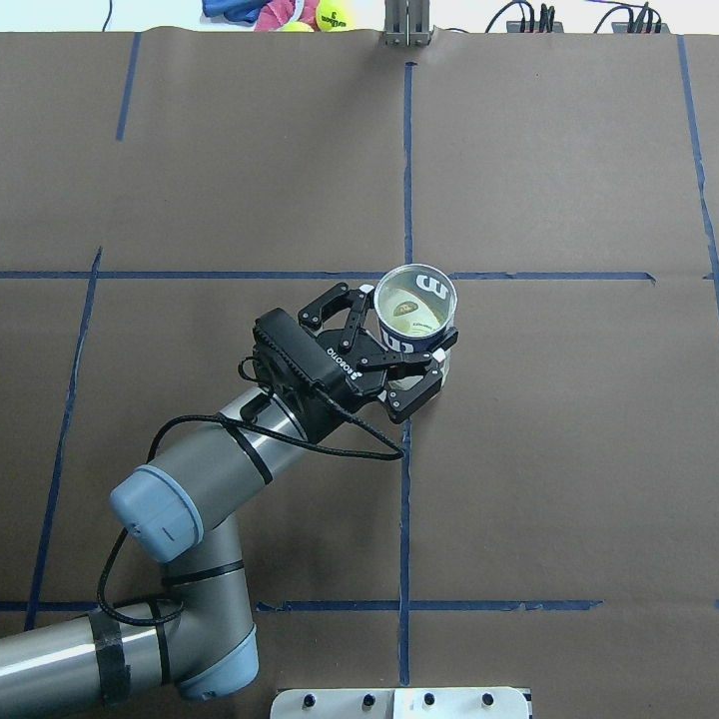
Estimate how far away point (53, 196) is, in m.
0.93
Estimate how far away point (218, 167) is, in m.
0.95
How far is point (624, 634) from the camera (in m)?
0.75
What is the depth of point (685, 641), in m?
0.74
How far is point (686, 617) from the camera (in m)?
0.76
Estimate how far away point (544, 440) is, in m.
0.82
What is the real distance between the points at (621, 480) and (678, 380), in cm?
14.8
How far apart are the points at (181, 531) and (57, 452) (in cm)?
36.0
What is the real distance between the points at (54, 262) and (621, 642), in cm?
82.2
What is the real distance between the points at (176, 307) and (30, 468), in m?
0.25
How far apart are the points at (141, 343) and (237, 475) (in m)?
0.38
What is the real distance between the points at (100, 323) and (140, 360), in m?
0.07
